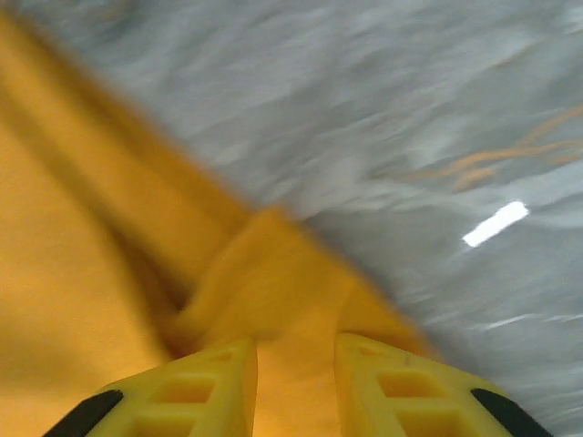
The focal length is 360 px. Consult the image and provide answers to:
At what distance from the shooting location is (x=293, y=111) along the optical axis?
86 mm

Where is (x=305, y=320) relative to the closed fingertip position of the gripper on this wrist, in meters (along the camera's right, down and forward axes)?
(0.002, -0.007, 0.005)

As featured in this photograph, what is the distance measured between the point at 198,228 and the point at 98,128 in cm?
3.6

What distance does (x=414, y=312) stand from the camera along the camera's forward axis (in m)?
0.10

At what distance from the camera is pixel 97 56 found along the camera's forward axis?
0.289 feet

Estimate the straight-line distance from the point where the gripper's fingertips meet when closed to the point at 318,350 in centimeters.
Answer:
1.0

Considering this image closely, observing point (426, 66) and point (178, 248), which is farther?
point (178, 248)

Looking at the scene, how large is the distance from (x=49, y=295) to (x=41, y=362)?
25 millimetres

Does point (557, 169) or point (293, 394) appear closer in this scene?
point (557, 169)

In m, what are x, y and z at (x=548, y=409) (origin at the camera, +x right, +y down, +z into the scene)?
(0.072, 0.054, 0.100)

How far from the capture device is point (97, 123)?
92 mm

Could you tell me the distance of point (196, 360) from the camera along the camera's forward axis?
77mm

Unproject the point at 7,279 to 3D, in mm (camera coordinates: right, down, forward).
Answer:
(-88, 19, 109)

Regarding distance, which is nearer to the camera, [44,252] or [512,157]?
[512,157]

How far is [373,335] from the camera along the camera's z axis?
9.7 cm

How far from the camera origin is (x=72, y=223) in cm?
10.2

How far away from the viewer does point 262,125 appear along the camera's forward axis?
88 millimetres

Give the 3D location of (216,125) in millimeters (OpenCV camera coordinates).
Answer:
(-19, -24, 89)

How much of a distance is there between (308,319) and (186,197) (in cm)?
4.7

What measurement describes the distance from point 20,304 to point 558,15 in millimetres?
161

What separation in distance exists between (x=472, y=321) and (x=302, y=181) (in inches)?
2.33

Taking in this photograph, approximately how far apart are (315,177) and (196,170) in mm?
31

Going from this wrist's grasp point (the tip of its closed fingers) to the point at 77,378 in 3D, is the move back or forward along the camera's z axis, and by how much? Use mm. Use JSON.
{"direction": "forward", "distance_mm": 22}

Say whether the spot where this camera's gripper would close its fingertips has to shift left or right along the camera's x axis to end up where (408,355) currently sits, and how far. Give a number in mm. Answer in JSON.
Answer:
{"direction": "right", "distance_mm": 24}

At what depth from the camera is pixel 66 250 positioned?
105 mm
